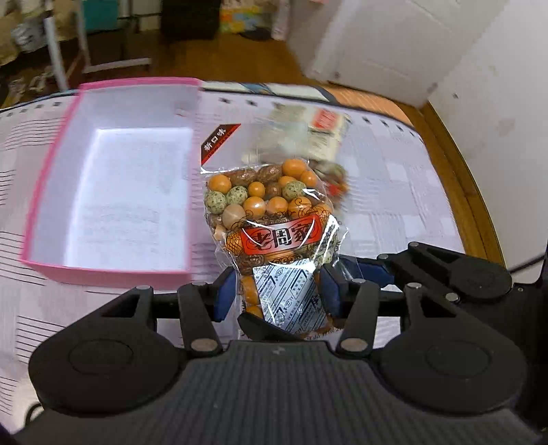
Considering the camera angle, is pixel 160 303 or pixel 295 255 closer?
pixel 160 303

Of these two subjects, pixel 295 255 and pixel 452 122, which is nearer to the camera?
pixel 295 255

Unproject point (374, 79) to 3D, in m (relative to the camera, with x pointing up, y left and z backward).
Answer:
(0.815, -0.601, -1.345)

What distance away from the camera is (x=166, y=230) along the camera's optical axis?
32.7cm

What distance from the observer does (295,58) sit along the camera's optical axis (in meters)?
1.388

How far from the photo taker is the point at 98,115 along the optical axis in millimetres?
331

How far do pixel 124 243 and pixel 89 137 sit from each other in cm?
20.5

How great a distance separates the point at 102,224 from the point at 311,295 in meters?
0.311

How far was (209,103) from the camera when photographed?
44.8 cm

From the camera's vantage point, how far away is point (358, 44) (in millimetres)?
1109

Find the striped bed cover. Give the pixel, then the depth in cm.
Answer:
[393,192], 46.8 cm

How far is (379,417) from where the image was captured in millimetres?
36

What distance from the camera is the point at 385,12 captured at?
0.905m

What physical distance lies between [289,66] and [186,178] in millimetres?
1265

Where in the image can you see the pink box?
(51, 164)

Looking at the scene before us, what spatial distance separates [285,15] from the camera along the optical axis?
4.256ft

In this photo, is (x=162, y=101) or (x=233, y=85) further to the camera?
(x=233, y=85)

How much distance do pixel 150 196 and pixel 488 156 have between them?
1.721 metres

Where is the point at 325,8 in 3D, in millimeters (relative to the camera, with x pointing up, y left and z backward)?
(1050, -250, -994)

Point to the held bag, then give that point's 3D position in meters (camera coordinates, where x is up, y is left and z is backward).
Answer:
[279,228], at (-0.010, -0.002, -0.154)
